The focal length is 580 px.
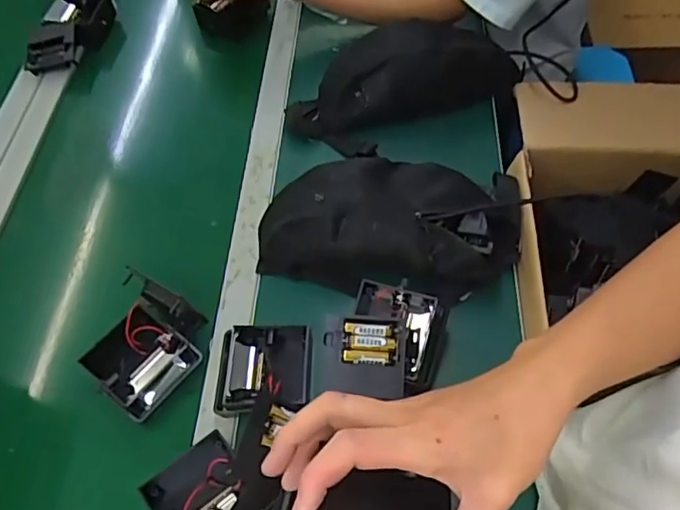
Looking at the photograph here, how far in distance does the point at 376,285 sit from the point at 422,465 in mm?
329

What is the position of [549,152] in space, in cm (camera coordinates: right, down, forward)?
(26.4, -12.9, 71.3)

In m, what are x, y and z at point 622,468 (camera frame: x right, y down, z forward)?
(0.176, 0.132, 0.350)

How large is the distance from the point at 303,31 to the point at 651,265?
0.716m

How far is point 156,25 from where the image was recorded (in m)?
1.043

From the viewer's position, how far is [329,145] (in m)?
0.783

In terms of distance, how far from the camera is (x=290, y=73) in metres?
0.868

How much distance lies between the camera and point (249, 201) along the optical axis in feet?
2.442

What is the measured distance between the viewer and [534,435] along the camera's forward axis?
29.1cm

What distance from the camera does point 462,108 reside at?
814 mm

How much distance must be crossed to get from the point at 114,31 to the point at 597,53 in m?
0.995

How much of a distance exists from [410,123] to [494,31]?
0.608 feet

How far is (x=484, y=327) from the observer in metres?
0.699

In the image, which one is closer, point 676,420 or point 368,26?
point 676,420

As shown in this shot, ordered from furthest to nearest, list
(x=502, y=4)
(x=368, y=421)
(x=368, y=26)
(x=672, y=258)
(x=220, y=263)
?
(x=368, y=26) > (x=502, y=4) > (x=220, y=263) > (x=672, y=258) > (x=368, y=421)

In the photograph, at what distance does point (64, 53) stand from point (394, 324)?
27.72 inches

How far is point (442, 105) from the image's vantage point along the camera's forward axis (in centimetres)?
80.8

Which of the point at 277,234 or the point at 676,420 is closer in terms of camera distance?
the point at 676,420

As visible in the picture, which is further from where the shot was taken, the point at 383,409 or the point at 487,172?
the point at 487,172

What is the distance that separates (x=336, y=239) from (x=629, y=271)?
1.069ft

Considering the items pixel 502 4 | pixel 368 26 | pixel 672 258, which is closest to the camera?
pixel 672 258

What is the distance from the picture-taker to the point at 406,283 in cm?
61.8

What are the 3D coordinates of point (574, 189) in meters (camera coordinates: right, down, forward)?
(0.304, -0.085, 0.733)
